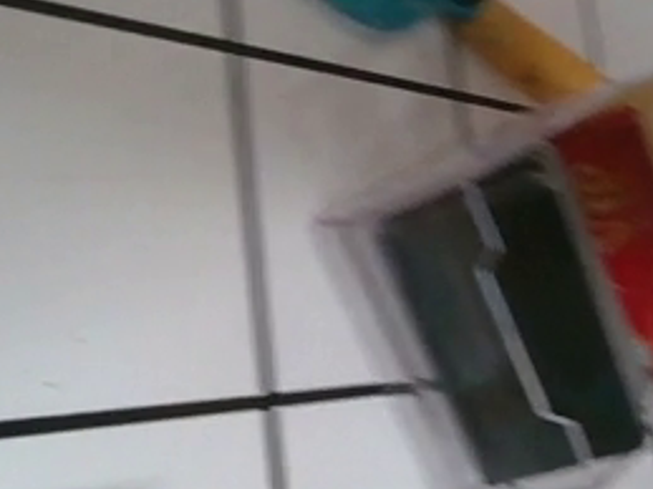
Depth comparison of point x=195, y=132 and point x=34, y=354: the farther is point x=195, y=132.
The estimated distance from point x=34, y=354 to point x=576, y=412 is 15.0 centimetres.
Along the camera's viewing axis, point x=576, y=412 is 28.6 centimetres out.
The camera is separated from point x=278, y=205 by 28.7 centimetres.
